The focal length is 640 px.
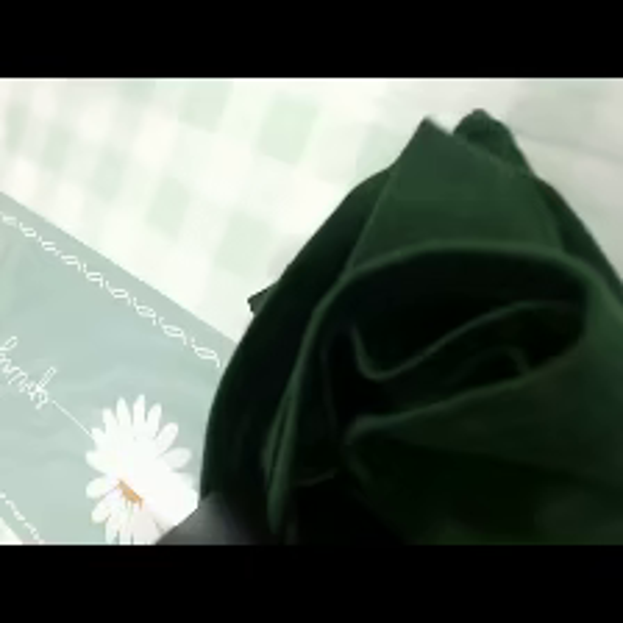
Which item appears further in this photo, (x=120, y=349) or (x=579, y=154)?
(x=120, y=349)

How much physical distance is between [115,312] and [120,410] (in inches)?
3.20

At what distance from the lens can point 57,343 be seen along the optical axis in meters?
0.581

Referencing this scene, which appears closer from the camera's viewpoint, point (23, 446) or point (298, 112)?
point (298, 112)

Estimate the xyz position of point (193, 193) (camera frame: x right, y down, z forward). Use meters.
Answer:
(-0.058, -0.114, 0.475)

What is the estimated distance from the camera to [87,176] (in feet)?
1.829

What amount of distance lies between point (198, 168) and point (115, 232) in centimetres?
10.3

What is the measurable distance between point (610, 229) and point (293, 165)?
7.77 inches

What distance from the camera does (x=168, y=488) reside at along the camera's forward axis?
48.8 centimetres

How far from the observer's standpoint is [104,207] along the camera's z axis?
0.542 metres

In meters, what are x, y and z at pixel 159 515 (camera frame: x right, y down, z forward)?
(-0.085, 0.131, 0.493)

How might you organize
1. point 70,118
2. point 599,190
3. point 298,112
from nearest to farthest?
point 599,190, point 298,112, point 70,118

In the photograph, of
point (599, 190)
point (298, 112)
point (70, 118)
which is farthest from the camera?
point (70, 118)

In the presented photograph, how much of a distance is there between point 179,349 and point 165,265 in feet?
0.216

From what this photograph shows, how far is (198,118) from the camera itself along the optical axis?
475 mm

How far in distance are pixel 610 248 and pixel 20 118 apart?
1.801 feet

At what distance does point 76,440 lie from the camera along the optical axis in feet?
1.834

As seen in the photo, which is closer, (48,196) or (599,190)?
(599,190)

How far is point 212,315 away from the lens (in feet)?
1.501

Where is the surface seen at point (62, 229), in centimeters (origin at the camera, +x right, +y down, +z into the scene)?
(-19.0, -10.7, 58.3)

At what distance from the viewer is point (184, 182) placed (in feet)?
1.581

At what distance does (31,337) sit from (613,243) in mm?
495

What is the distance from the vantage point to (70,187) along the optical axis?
1.876 ft
